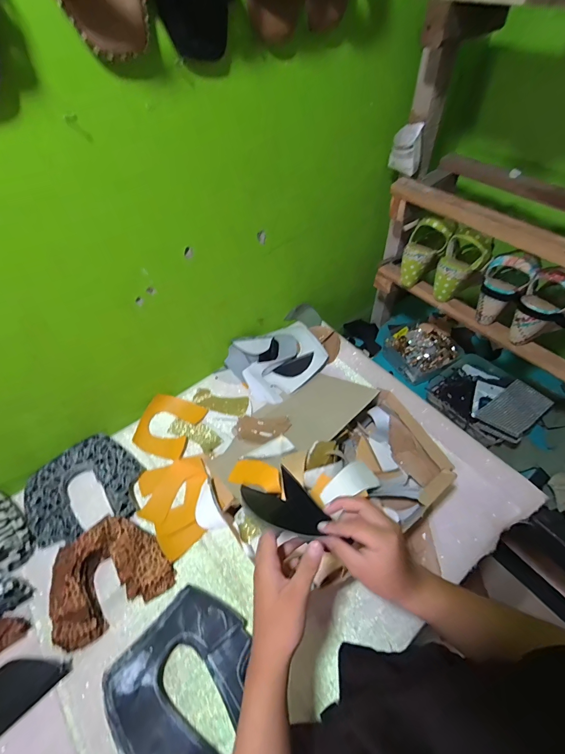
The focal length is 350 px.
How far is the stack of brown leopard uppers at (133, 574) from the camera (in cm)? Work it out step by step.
Edges: (51, 640), (167, 559)
Real size across the view ≈ 22.4 cm
Size in pixels = sqrt((167 - 51)^2 + (640 - 559)^2) = 141 px
Distance from the camera = focal length * real size / size in pixels = 350 * 22.4 / 141 = 55.6 cm
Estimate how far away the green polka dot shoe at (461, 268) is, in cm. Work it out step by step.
Edges: (477, 232), (441, 302)
Real size across the view ≈ 15.9 cm
Size in pixels = sqrt((477 - 441)^2 + (302 - 232)^2) = 79 px
Distance from the camera = focal length * real size / size in pixels = 350 * 15.9 / 79 = 70.4 cm
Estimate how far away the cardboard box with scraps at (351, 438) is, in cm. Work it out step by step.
Edges: (212, 459), (454, 484)
Real size across the view ≈ 42.8 cm
Size in pixels = sqrt((454 - 212)^2 + (484 - 459)^2) = 243 px
Distance from the camera = focal length * real size / size in pixels = 350 * 42.8 / 243 = 61.6 cm
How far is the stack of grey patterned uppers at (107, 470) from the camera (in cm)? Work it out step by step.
Edges: (25, 516), (143, 466)
Real size across the view ≈ 23.7 cm
Size in pixels = sqrt((143 - 25)^2 + (516 - 466)^2) = 128 px
Distance from the camera = focal length * real size / size in pixels = 350 * 23.7 / 128 = 64.8 cm
